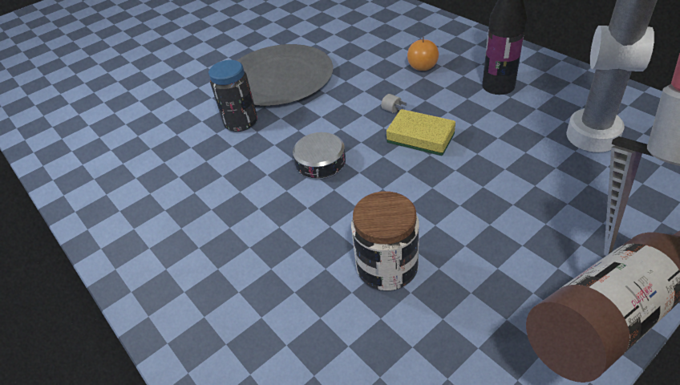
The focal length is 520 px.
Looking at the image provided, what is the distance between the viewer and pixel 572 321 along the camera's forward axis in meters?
0.445

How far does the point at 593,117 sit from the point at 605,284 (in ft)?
1.339

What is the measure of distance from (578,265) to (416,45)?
52.4cm

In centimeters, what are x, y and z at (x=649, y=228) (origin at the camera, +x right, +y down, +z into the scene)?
(42.3, 5.0, 70.5)

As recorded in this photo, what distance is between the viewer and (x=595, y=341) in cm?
43.3

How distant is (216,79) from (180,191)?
0.649 ft

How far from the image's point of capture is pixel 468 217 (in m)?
0.750

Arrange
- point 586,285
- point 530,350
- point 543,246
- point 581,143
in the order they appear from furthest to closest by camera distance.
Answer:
1. point 581,143
2. point 543,246
3. point 530,350
4. point 586,285

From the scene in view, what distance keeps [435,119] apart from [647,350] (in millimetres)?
458

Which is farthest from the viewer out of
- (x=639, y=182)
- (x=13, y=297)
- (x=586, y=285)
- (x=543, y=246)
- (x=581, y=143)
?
(x=13, y=297)

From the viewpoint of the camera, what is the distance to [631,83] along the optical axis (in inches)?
36.84

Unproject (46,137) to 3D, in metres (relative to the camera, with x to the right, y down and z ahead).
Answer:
(-0.566, -0.106, 0.995)

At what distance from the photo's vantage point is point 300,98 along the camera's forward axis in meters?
0.981

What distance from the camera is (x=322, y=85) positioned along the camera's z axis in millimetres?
1004

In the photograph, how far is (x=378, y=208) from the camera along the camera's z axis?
632mm

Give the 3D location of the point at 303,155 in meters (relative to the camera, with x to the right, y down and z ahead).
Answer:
(-0.059, -0.060, 0.830)

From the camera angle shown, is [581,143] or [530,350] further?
[581,143]

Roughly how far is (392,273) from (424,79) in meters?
0.496

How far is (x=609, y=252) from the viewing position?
55.9cm

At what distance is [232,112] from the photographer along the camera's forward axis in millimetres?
911

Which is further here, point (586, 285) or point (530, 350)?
point (530, 350)

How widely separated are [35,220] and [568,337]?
1743 mm

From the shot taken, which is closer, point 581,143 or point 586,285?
point 586,285
